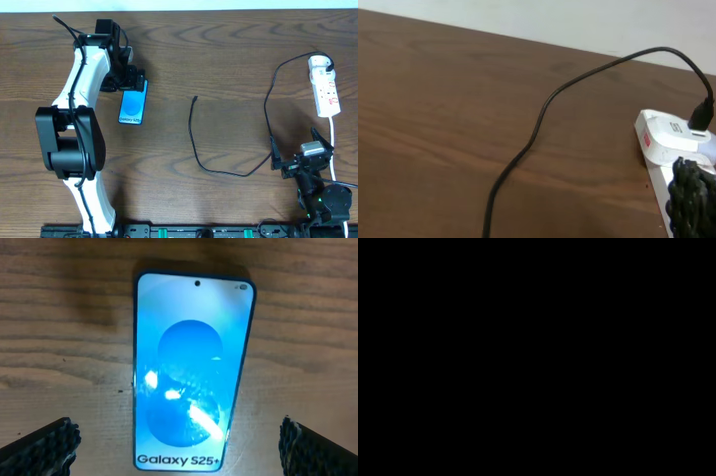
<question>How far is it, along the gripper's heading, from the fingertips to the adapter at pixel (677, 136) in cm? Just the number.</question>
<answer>19.6</answer>
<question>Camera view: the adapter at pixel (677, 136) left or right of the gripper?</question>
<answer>right</answer>
